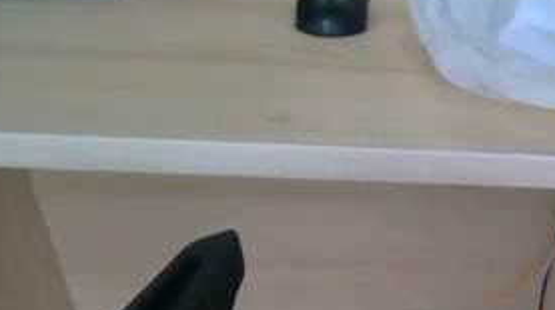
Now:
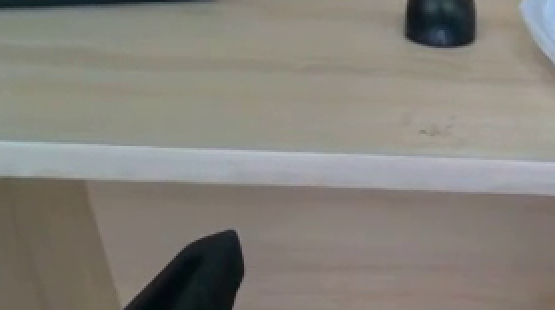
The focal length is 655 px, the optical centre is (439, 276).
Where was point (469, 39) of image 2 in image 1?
[360, 28]
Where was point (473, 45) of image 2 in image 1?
[362, 34]
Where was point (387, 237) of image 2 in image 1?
[332, 230]
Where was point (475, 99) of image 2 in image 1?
[344, 86]
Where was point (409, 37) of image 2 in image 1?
[298, 26]
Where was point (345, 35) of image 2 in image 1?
[236, 24]
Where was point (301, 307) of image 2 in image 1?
[251, 300]
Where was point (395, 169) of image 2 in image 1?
[240, 154]
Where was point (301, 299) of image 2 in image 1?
[250, 292]
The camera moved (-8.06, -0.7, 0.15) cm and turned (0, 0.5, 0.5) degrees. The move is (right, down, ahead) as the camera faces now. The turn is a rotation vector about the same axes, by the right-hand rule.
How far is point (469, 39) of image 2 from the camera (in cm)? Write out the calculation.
Same point in image 1: (360, 28)
Lens distortion: small
Corrected for the turn = (360, 28) rotated by (0, -0.5, -0.5) degrees = (352, 28)
Disparity in x = 352 - 469 = -117 px
Pixels from centre = 352 - 439 = -87 px
Depth = (focal length * move right - pixels from centre * move ahead) / disparity = (655 * (-8.06) - (-87) * 0.15) / (-117) = (-5279.3 - (-13.05)) / (-117) = -5266.25 / (-117) = 45.0 cm
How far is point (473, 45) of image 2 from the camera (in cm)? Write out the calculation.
Same point in image 1: (362, 34)
Lens distortion: small
Corrected for the turn = (362, 34) rotated by (0, -0.5, -0.5) degrees = (354, 34)
Disparity in x = 354 - 473 = -119 px
Pixels from centre = 354 - 439 = -85 px
Depth = (focal length * move right - pixels from centre * move ahead) / disparity = (655 * (-8.06) - (-85) * 0.15) / (-119) = (-5279.3 - (-12.75)) / (-119) = -5266.55 / (-119) = 44.3 cm
